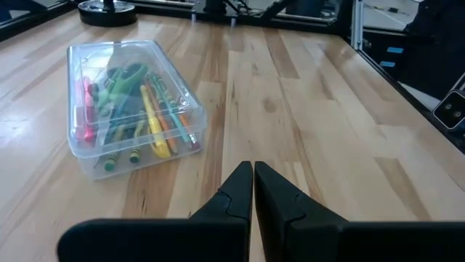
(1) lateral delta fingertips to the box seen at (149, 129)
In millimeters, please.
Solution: left: 91
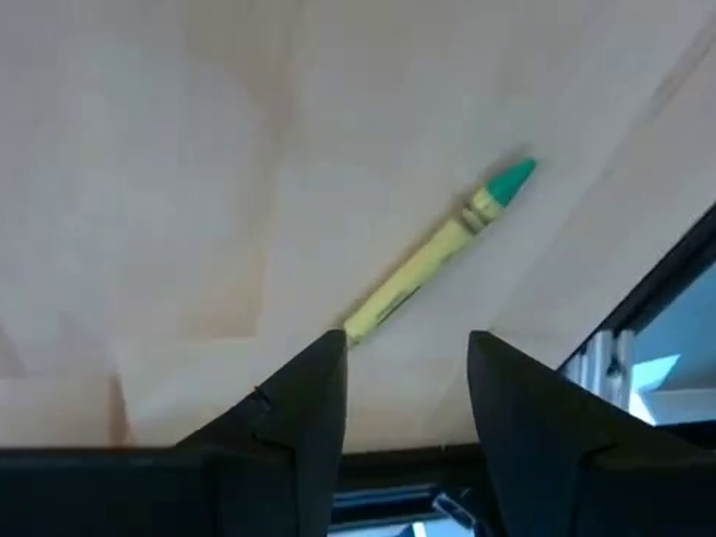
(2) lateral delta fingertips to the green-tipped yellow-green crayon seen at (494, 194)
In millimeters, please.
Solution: right: 23
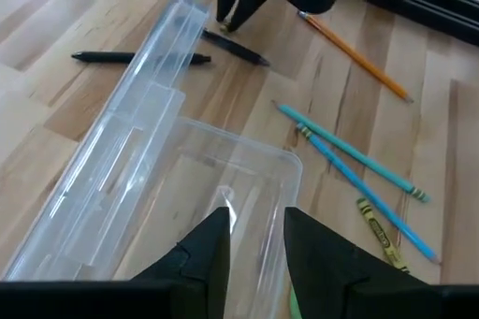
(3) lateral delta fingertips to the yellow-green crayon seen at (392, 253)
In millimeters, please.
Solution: right: 133
